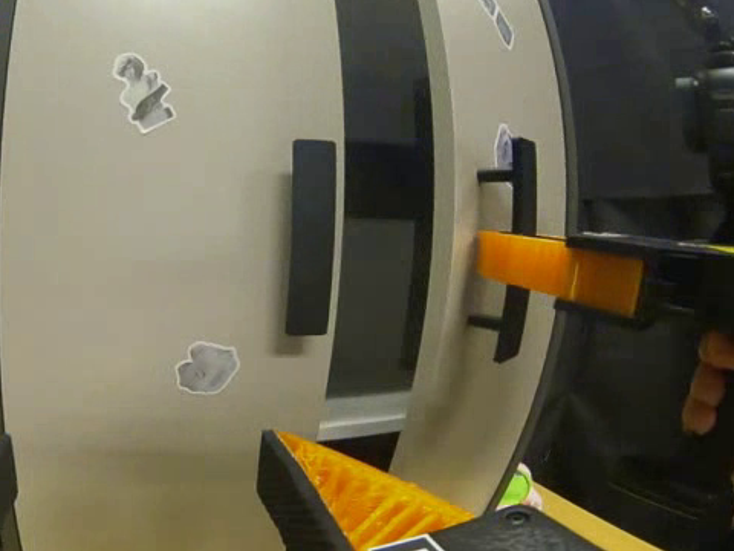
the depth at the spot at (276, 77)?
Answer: 31.2 centimetres
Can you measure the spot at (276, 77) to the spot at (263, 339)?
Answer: 20.8 centimetres
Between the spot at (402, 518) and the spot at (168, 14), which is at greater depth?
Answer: the spot at (168, 14)
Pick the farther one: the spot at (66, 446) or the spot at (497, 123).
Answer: the spot at (497, 123)
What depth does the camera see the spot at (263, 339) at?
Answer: 33.8 centimetres
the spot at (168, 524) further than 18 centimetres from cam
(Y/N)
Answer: Y
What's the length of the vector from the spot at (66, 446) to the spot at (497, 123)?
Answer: 44.6 centimetres
